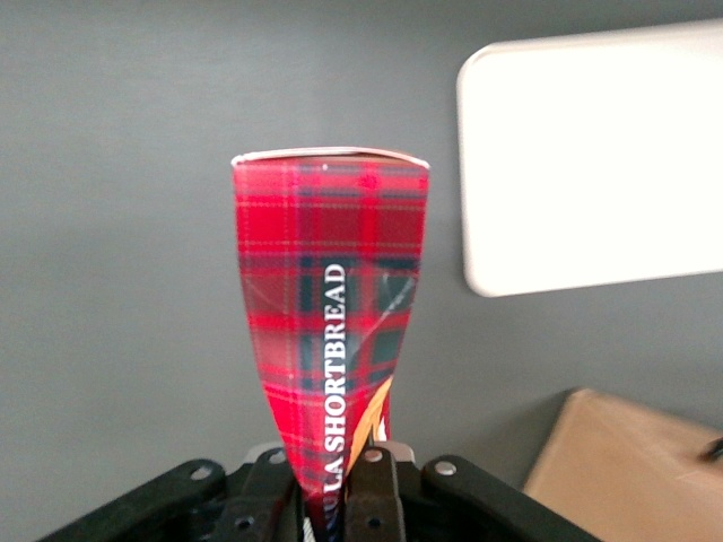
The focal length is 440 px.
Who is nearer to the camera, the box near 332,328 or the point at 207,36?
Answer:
the box near 332,328
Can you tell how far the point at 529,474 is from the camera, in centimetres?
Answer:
54.0 cm
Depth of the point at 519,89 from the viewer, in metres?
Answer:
0.443 m
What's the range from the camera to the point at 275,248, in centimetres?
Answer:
9.4 cm
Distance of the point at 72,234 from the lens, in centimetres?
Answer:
44.8 cm
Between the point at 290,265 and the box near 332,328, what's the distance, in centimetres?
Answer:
1.6 cm
